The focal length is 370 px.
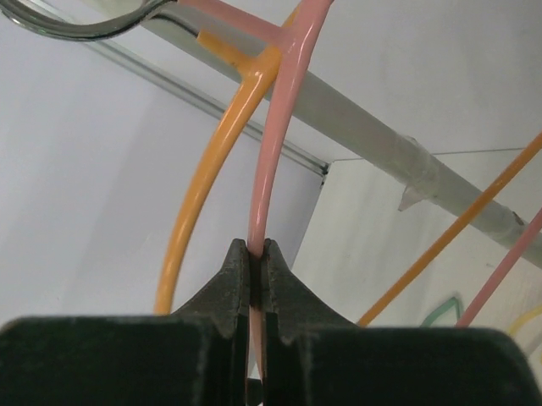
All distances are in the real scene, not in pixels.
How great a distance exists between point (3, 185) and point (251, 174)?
0.514 metres

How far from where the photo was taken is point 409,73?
46.9cm

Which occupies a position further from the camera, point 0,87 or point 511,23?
point 0,87

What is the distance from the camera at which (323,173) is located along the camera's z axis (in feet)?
3.215

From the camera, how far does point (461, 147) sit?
23.70 inches

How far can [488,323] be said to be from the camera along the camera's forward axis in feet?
1.559

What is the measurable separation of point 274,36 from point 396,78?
1.416 ft

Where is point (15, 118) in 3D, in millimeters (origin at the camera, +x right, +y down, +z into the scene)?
(-480, -158, 668)

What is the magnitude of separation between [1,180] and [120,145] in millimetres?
225

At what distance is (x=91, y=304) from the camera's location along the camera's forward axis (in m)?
0.751

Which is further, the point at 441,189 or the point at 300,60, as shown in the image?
the point at 441,189

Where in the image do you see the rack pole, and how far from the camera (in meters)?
(373, 140), 0.176 meters

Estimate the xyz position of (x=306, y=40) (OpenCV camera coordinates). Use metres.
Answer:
(0.010, -0.047, 0.105)

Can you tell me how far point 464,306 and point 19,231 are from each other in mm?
776

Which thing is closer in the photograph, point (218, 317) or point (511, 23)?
point (218, 317)

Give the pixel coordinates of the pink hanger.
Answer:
(264, 161)

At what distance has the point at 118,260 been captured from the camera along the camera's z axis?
772mm

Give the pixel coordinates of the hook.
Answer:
[82, 28]

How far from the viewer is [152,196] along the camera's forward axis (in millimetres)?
796

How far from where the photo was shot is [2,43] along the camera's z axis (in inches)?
25.64
